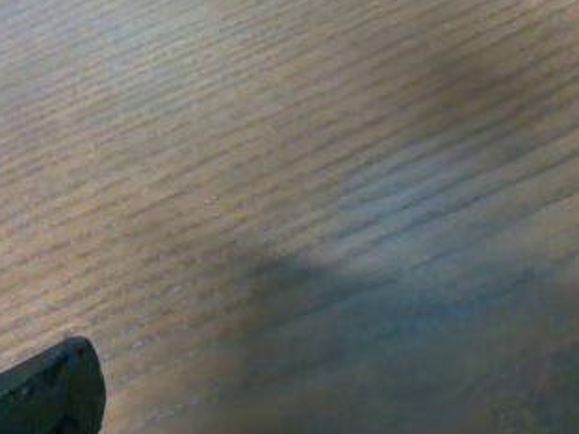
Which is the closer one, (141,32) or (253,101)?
(253,101)

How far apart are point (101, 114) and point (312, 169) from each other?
0.072 metres

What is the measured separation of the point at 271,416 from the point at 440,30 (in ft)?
0.369

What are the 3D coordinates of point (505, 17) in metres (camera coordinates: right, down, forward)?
(0.062, -0.057, 0.162)

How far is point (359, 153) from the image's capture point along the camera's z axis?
16.0 cm

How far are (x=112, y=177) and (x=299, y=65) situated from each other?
0.062 meters

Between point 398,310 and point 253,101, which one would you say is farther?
point 253,101

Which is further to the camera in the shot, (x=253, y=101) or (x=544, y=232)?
(x=253, y=101)

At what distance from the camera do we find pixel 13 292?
0.575 feet

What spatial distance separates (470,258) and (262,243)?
0.053 m

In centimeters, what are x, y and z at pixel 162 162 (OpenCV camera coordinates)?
(-3.5, -1.6, 17.8)

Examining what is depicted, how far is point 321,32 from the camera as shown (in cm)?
18.0

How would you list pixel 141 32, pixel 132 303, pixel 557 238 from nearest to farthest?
1. pixel 557 238
2. pixel 132 303
3. pixel 141 32

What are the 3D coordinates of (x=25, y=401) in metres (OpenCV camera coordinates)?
(-0.033, 0.023, 0.086)

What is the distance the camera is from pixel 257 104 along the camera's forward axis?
176 millimetres

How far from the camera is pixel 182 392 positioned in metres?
0.150

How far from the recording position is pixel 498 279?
0.445ft

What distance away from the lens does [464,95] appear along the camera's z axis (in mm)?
157

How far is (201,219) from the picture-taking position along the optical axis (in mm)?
166

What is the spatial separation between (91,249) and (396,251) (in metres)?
0.083

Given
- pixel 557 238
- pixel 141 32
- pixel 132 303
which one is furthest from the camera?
pixel 141 32

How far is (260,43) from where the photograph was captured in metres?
0.185

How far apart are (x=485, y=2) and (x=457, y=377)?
10.7 cm
